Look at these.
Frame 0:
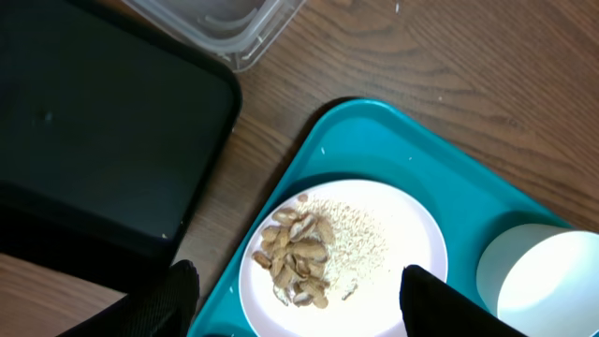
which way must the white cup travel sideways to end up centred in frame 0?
left
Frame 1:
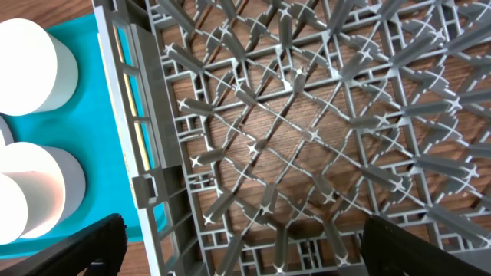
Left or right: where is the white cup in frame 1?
left
